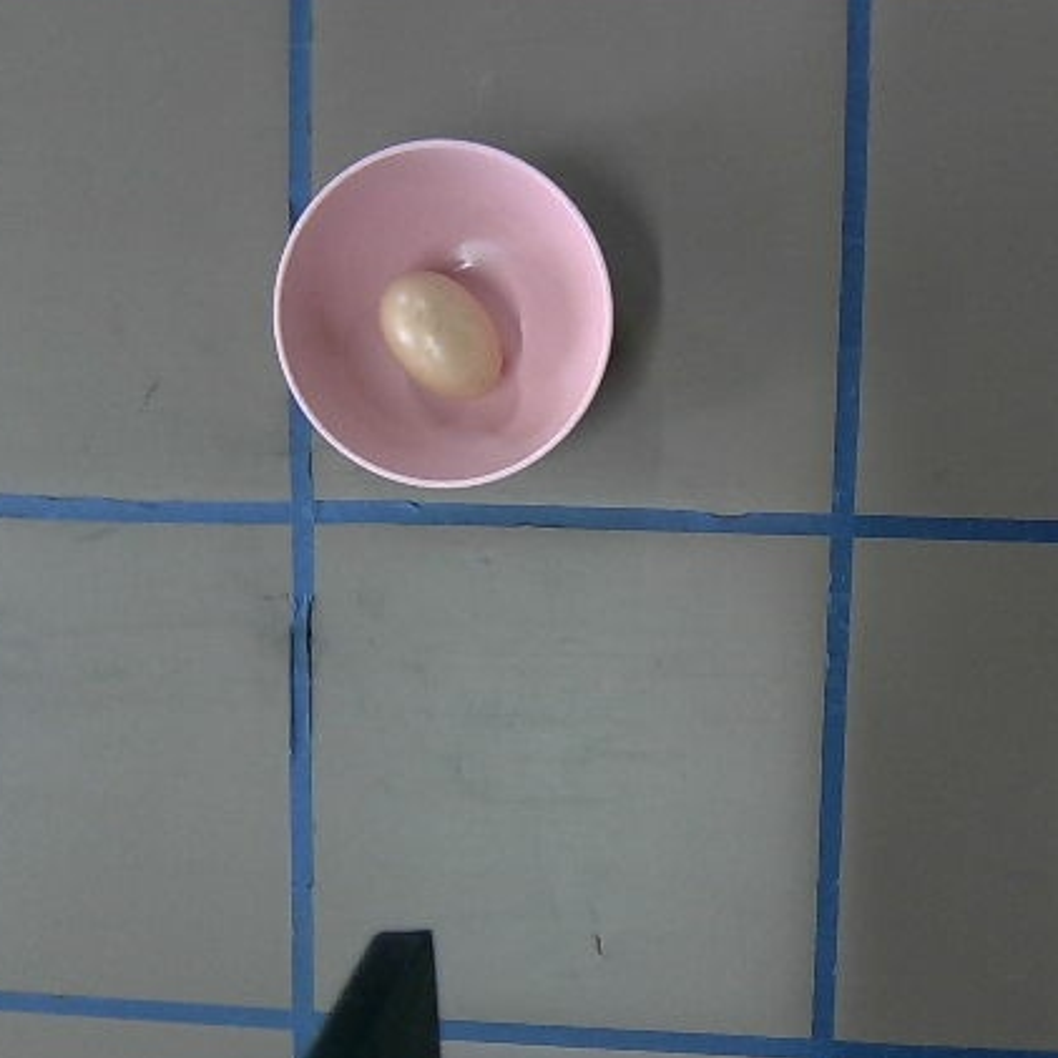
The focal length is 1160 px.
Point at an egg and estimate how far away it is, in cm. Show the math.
Location: (438, 330)
Opposite edges: (389, 283), (490, 385)
Span in the image = √((490 - 389)² + (385 - 283)²) = 144 px
Actual span ≈ 5.9 cm
Distance = focal length × actual span / span in the image = 1160 × 5.9 / 144 = 47.5 cm
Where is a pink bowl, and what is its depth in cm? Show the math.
Location: (453, 207)
Opposite edges: (443, 141), (443, 486)
Span in the image = 486 - 141 = 345 px
Actual span ≈ 13.4 cm
Distance = focal length × actual span / span in the image = 1160 × 13.4 / 345 = 45.1 cm
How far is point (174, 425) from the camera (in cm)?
52.3
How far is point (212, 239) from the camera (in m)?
0.515
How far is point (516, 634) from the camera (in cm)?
52.0
